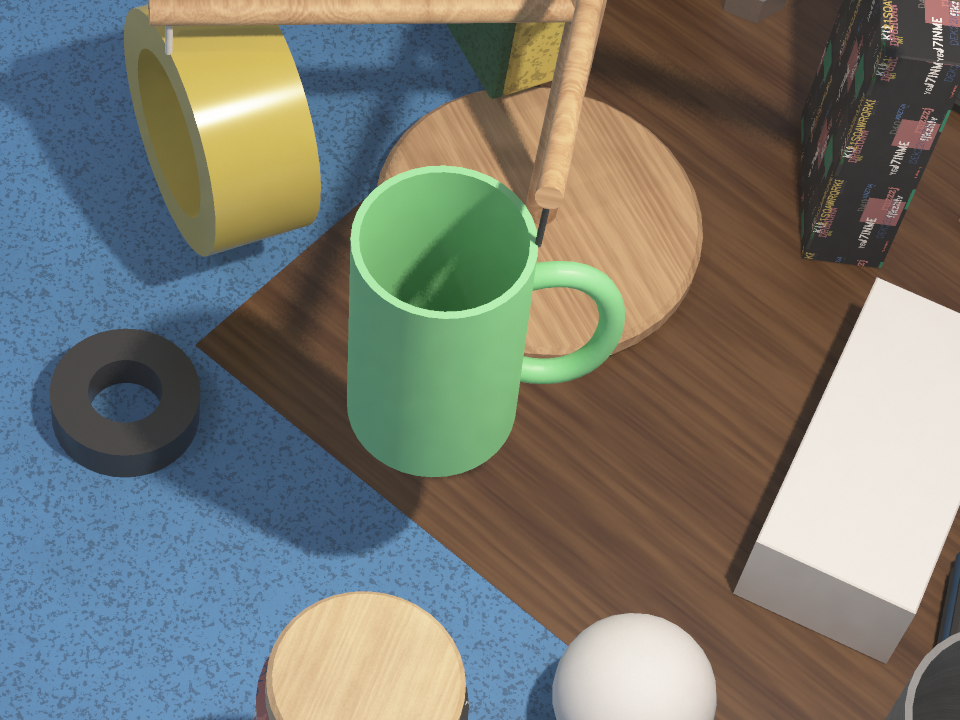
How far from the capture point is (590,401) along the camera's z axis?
107.7 cm

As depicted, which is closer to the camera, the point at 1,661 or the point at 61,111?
the point at 1,661

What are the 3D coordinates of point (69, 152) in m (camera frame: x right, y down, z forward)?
(-0.194, -0.098, 1.120)

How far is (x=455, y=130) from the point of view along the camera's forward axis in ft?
3.723

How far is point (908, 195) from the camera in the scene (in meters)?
1.087

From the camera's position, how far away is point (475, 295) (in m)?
0.926

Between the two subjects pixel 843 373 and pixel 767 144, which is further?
pixel 767 144

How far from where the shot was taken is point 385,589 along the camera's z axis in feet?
3.327

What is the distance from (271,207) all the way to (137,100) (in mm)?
101

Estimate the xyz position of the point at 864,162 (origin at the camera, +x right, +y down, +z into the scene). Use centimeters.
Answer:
(17.3, -8.9, 106.9)

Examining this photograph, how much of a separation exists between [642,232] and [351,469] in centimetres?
18.5

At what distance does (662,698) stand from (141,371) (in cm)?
27.9

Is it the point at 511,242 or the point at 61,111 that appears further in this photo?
the point at 61,111

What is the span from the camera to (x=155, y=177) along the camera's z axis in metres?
1.079

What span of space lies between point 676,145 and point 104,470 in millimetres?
331

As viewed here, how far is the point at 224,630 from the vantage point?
99.5 cm

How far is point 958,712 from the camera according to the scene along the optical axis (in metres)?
0.994
